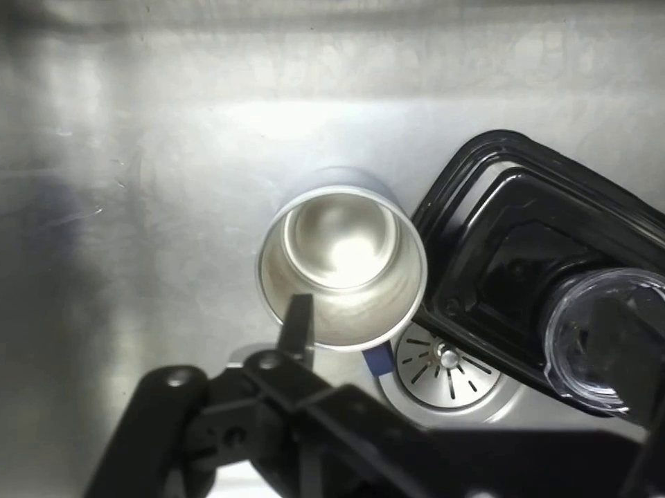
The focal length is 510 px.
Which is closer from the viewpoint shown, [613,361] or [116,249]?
[613,361]

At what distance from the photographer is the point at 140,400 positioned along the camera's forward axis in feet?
0.34

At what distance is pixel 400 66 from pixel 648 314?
212mm

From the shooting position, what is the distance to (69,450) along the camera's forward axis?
1.186ft

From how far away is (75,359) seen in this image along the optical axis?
1.213ft

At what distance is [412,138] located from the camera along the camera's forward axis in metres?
0.33

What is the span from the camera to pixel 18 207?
0.31 m

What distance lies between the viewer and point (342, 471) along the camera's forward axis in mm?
98

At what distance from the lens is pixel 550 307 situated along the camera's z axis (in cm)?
30.0

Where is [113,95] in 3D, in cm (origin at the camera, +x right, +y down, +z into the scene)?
(-14.0, -9.8, 33.6)

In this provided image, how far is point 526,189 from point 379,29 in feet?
0.44

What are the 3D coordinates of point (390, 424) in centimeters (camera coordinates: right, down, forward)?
(1.0, 3.0, 8.7)

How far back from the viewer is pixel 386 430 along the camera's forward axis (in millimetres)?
86

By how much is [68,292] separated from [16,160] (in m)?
0.10

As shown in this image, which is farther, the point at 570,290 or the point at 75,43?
the point at 75,43

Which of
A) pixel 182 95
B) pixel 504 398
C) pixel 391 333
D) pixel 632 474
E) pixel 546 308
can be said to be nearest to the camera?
pixel 632 474

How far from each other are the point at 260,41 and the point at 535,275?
0.735 ft
